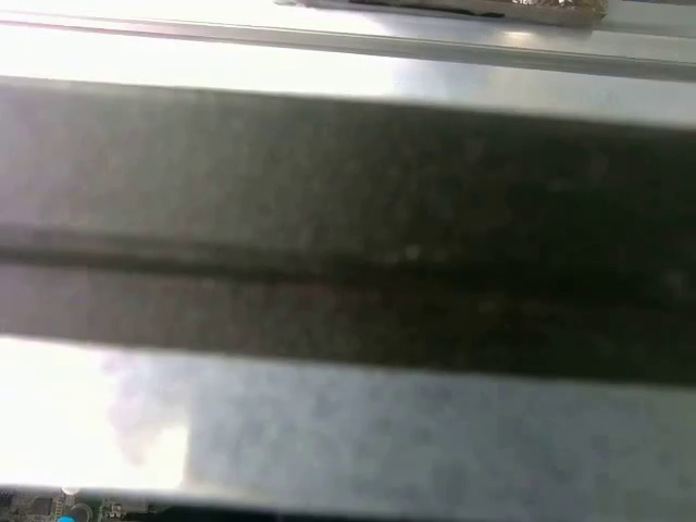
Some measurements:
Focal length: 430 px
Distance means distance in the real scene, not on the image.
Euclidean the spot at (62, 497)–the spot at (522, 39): 10.9 inches
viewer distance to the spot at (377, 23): 8.1 inches
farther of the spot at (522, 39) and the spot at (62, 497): the spot at (522, 39)
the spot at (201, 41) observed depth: 8.0 inches
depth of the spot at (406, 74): 8.0 inches
